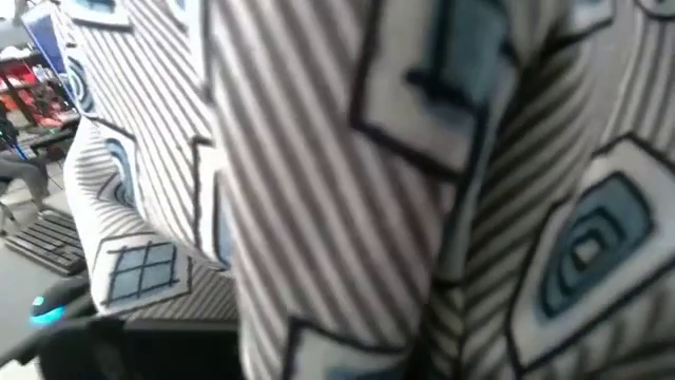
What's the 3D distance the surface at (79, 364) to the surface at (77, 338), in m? 0.004 m
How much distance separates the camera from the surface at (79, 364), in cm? 4.3 cm
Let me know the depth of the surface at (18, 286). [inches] 33.6 in
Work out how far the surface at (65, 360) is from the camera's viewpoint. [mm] 41 mm
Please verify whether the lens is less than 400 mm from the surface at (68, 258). no
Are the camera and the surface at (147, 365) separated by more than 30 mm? yes
